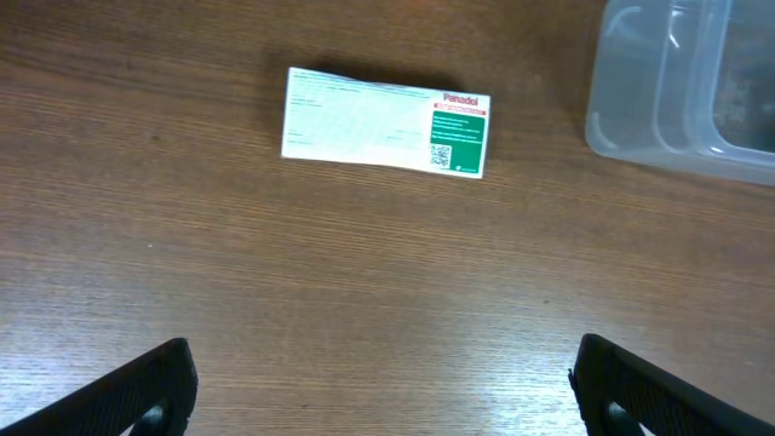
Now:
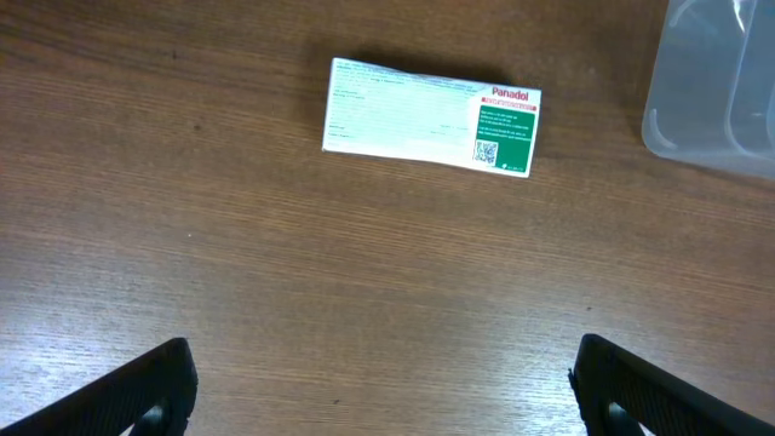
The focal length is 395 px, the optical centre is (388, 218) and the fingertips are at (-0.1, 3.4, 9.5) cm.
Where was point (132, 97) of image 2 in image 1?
[87, 108]
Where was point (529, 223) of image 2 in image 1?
[486, 222]
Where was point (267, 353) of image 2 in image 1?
[233, 361]
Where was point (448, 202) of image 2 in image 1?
[408, 205]
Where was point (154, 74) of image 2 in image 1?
[109, 85]
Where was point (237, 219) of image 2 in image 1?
[199, 228]
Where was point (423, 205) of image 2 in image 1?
[384, 209]
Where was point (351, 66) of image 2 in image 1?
[308, 75]
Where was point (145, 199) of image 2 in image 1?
[103, 210]
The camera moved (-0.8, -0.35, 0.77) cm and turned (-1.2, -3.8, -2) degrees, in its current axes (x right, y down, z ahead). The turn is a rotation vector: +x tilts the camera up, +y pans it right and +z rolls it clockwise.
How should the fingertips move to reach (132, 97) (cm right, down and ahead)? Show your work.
Same point in image 1: (87, 108)
Lens distortion: small
Corrected for the turn = (87, 108) rotated by (1.2, 3.8, 2) degrees = (129, 95)
Disparity in x = 129 - 132 = -3 px, too small to triangulate
Depth ~ 23.4 cm
Right of the camera ~ -15.4 cm
Down from the camera ~ -7.3 cm
From the fingertips = (right, down, depth) - fingertips = (-15.4, -7.3, 23.4) - (-0.1, 3.4, 9.5) = (-15.3, -10.7, 13.9) cm
Is that point where the fingertips would close? no
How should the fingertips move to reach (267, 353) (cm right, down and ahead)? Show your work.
Same point in image 1: (233, 361)
Lens distortion: small
Corrected for the turn = (233, 361) rotated by (1.2, 3.8, 2) degrees = (259, 344)
Disparity in y = 344 - 353 = -9 px, too small to triangulate
Depth ~ 25.7 cm
Right of the camera = (x - centre x) * depth / focal length = (267 - 388) * 25.7 / 395 = -7.9 cm
Down from the camera = (y - centre y) * depth / focal length = (353 - 218) * 25.7 / 395 = 8.8 cm
From the fingertips = (right, down, depth) - fingertips = (-7.9, 8.8, 25.7) - (-0.1, 3.4, 9.5) = (-7.8, 5.4, 16.2) cm
Is that point where the fingertips would close? no
